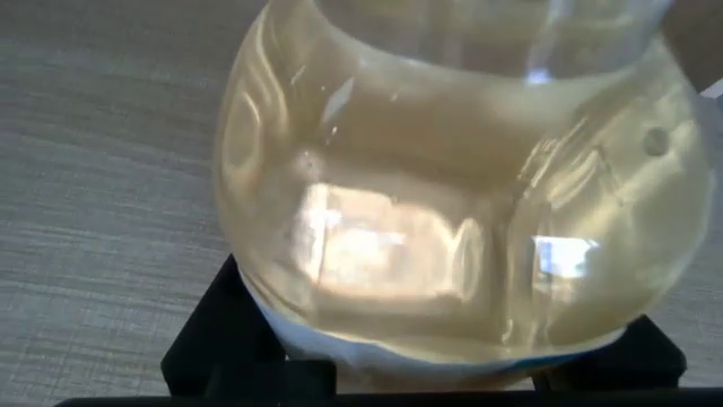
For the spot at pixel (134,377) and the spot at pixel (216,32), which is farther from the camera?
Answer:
the spot at pixel (216,32)
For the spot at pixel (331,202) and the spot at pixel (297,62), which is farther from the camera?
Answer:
the spot at pixel (297,62)
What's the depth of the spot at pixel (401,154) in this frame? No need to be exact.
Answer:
212 mm
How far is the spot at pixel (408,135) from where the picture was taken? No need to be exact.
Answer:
219 mm
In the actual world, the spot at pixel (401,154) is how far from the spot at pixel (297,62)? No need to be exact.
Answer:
90 mm
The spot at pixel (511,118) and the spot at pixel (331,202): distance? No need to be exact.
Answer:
122 mm
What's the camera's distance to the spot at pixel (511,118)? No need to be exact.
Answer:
223 mm
